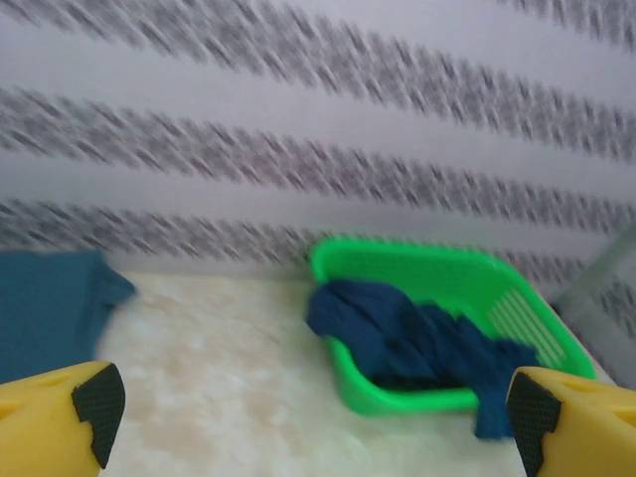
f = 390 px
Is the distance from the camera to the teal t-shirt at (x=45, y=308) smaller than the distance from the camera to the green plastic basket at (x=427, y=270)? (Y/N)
Y
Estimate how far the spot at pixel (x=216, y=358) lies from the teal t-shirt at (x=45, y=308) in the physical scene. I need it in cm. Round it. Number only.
19
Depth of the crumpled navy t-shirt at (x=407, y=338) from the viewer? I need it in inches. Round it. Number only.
21
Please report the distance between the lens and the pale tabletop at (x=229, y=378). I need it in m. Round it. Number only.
0.47
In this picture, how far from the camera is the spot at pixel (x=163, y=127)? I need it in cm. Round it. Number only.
43
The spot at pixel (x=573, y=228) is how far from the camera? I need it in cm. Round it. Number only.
69
